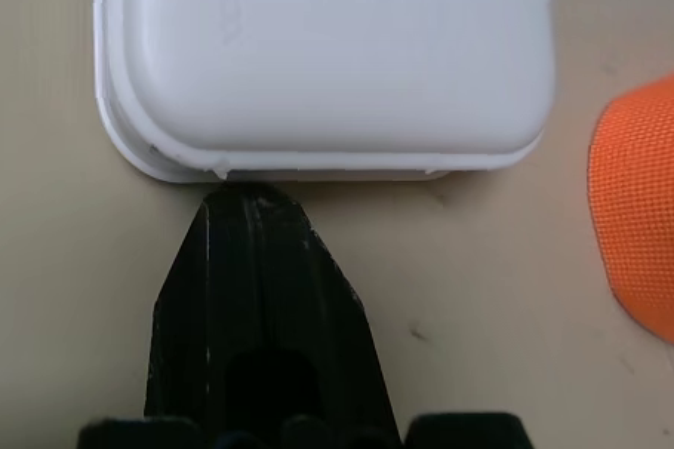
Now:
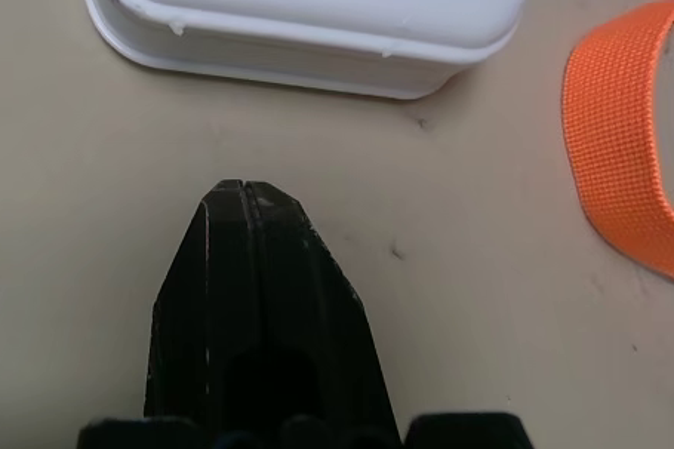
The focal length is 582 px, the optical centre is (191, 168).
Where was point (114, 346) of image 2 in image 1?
hidden
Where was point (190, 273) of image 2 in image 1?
on the gripper
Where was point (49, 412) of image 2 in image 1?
out of view
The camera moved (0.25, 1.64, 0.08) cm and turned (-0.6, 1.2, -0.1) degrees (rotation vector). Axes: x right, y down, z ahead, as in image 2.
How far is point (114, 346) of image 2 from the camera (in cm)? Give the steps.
Same point in image 1: hidden, so can't triangulate
Depth by eye ≈ 10.8 cm
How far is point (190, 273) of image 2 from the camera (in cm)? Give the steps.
Same point in image 1: it moves with the camera, so can't triangulate
Depth by eye ≈ 8.8 cm
